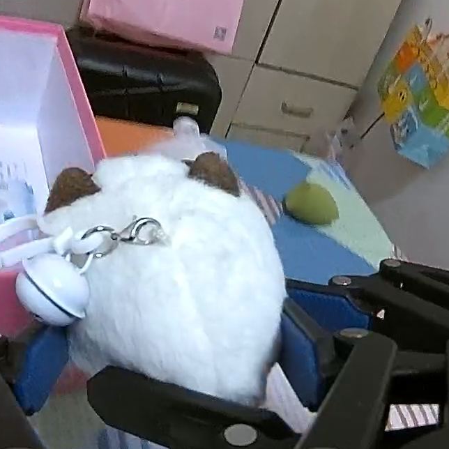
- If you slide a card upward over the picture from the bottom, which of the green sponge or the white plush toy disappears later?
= the green sponge
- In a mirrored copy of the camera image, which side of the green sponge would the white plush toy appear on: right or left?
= right
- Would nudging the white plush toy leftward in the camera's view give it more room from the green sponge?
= yes
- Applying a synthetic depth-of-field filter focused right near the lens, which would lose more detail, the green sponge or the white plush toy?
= the green sponge
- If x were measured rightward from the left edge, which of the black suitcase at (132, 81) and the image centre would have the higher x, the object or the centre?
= the centre
